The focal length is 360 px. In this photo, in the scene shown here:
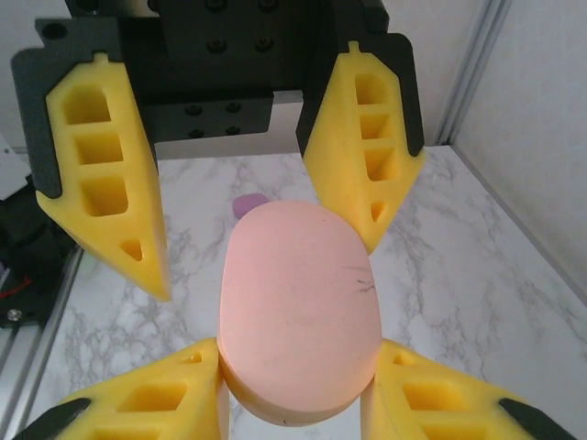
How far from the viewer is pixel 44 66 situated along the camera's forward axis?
92 mm

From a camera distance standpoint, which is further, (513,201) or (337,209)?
(513,201)

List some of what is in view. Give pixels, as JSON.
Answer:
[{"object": "pink case", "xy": [250, 203]}]

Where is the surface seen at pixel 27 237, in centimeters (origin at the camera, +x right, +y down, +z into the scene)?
(-33.3, 1.9, 44.8)

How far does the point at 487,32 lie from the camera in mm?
680

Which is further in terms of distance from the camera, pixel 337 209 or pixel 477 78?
pixel 477 78

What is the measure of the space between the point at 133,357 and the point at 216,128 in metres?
0.370

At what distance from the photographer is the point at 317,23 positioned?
12.2 centimetres

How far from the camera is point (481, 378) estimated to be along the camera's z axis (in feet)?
1.389

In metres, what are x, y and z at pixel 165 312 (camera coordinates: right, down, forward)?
(-0.166, 0.116, 0.469)

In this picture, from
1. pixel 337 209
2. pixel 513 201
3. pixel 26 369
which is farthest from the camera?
pixel 513 201

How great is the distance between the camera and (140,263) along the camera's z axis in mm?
93

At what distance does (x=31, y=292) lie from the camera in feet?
1.534

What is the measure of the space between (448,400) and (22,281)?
566 mm

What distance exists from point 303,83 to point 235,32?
0.035 meters

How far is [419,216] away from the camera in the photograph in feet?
2.046

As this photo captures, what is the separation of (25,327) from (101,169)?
0.476m

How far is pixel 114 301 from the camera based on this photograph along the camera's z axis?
477 mm
